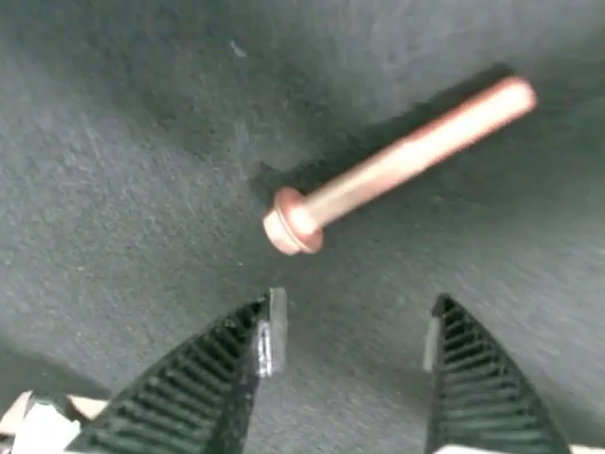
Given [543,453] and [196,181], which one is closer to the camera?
[543,453]

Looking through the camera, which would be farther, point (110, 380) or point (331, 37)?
point (110, 380)

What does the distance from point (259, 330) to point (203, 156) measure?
0.05 meters

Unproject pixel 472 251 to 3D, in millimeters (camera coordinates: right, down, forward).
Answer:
(46, 7, 142)

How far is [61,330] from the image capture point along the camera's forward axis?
8.50 inches

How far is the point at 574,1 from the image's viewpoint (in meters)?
0.10

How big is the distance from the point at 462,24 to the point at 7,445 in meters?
0.31

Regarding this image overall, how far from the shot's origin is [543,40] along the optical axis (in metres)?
0.10

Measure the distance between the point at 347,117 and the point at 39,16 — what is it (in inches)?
3.16

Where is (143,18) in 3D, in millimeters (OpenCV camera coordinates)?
(-37, -49, 125)

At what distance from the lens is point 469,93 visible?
11.6cm

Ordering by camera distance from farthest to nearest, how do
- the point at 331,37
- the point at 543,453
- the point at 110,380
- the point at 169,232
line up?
the point at 110,380 > the point at 169,232 > the point at 331,37 > the point at 543,453

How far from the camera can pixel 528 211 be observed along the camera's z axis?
13.0 cm

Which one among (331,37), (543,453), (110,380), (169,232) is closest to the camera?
(543,453)

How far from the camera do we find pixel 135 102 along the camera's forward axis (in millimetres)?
139

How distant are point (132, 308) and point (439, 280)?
0.11m

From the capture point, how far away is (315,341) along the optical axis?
0.592ft

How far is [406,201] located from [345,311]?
0.05m

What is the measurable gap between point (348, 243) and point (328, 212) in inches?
0.86

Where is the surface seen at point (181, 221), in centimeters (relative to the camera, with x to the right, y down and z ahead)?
(-3.7, -0.2, 16.0)

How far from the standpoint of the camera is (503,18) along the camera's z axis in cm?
10.4

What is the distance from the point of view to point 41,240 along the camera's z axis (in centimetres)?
18.2

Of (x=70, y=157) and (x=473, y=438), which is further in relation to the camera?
(x=70, y=157)
